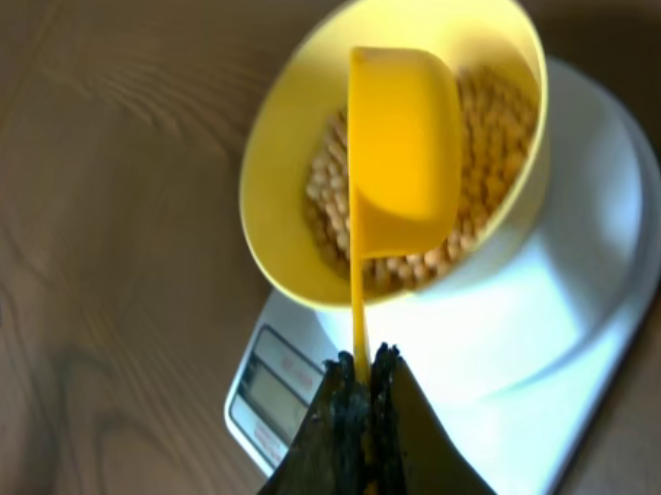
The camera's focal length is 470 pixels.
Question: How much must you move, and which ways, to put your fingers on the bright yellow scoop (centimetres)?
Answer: 1.3 centimetres right, 4.8 centimetres up and 4.6 centimetres forward

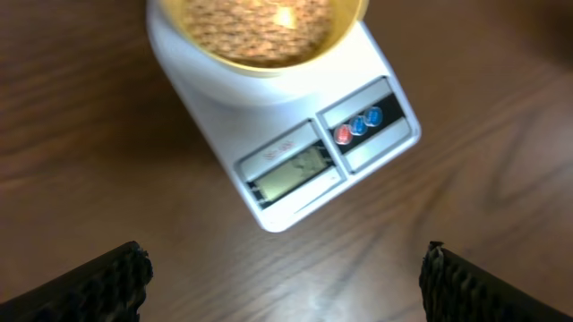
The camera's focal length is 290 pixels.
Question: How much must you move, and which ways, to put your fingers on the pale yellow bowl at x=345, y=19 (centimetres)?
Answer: 3.5 centimetres right, 7.2 centimetres up and 12.9 centimetres forward

